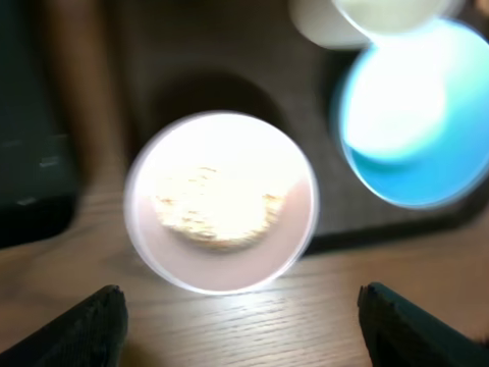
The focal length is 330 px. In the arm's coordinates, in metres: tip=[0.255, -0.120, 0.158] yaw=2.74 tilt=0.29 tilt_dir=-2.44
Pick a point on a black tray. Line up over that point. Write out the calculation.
Black tray: pixel (209, 54)
Where the gripper would land: (210, 188)
Error right in the image: about 0.001 m
Error up in the image: about 0.096 m
Image right, in the arm's axes = (cos(yaw), sin(yaw)) = (cos(2.74), sin(2.74)) = (-0.920, 0.391)
Image up, in the arm's axes = (-sin(yaw), cos(yaw)) = (-0.391, -0.920)
Move = error right * image right + error up * image up = 0.001 * (-0.920, 0.391) + 0.096 * (-0.391, -0.920) = (-0.038, -0.088) m
Target = tip + move = (0.255, -0.120) + (-0.038, -0.088) = (0.217, -0.208) m
Distance to move = sqrt((-0.038)^2 + (-0.088)^2) = 0.096 m
Lined up already (within 0.02 m)? 0.096 >= 0.02, so no
